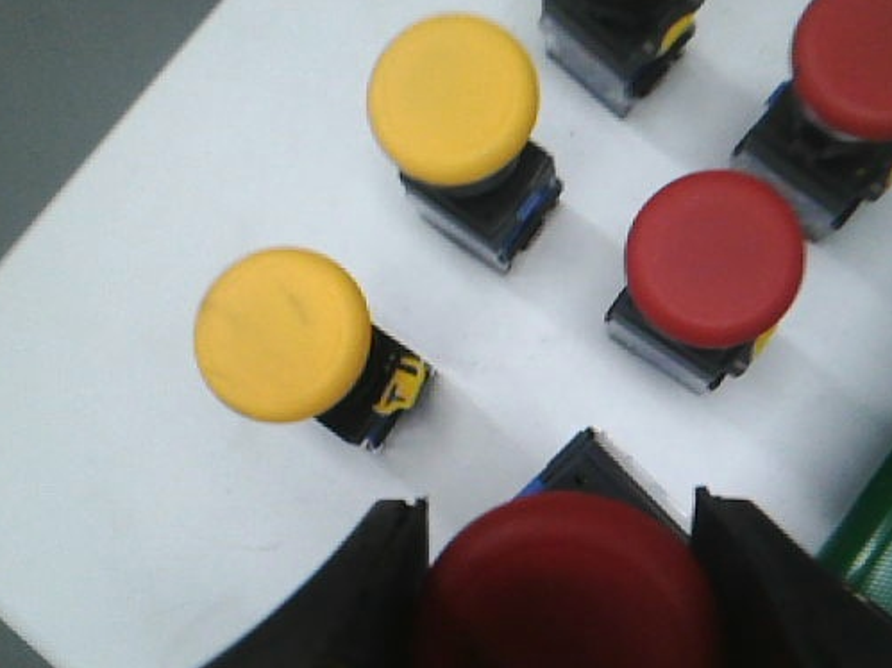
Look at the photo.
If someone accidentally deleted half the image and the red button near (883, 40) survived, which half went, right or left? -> left
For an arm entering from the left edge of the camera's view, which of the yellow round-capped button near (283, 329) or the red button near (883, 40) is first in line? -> the yellow round-capped button
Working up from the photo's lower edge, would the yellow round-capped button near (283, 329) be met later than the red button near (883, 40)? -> no
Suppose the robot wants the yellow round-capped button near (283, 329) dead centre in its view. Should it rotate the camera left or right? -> left
